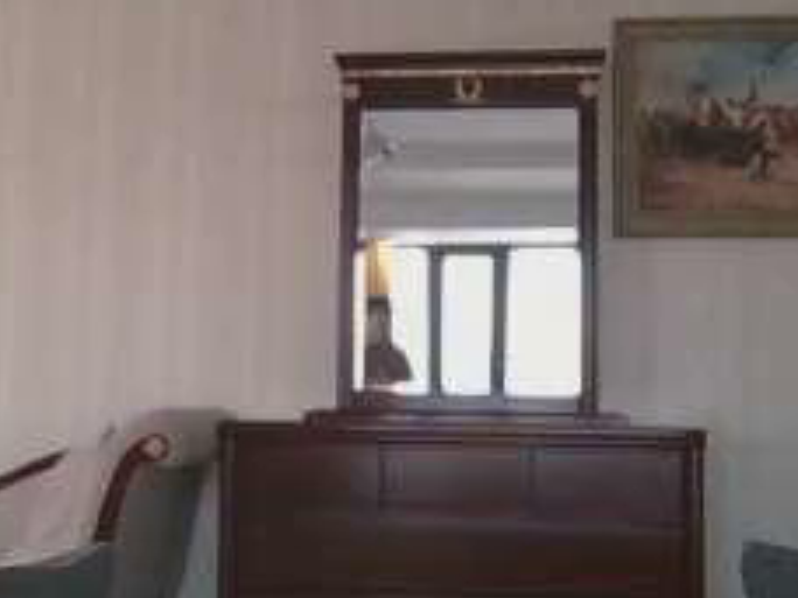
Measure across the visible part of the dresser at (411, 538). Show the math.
True size ≈ 111.8 cm
Endpoints: (222, 538), (701, 538)
Apparent size = 701 - 222 = 479 px
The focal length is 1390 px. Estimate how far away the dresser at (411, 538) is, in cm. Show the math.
Depth = focal length * true size / apparent size = 1390 * 111.8 / 479 = 324.4 cm
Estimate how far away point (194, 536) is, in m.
3.486
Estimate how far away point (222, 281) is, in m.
3.819
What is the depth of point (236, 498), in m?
3.300
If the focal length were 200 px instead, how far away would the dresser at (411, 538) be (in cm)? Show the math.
Depth = focal length * true size / apparent size = 200 * 111.8 / 479 = 46.7 cm
